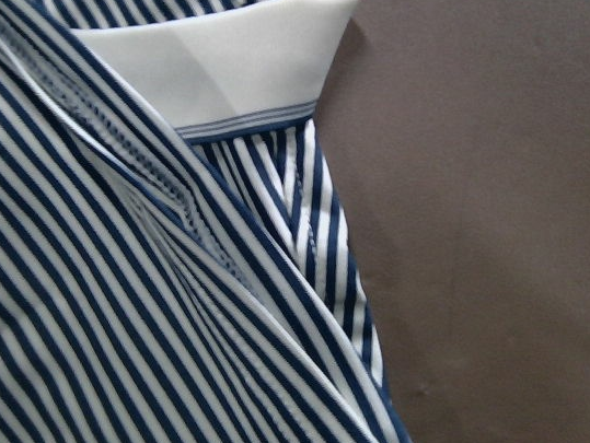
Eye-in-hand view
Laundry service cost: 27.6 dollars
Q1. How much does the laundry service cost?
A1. The laundry service costs 27.6 dollars.

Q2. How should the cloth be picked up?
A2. Pinch a fold gently and lift slowly.

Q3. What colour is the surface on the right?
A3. Greyish brown

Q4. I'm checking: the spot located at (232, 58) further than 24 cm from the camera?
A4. No

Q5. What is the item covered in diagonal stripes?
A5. It is a piece of striped fabric that looks like a garment.

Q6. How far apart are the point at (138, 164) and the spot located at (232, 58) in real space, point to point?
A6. 4.4 cm

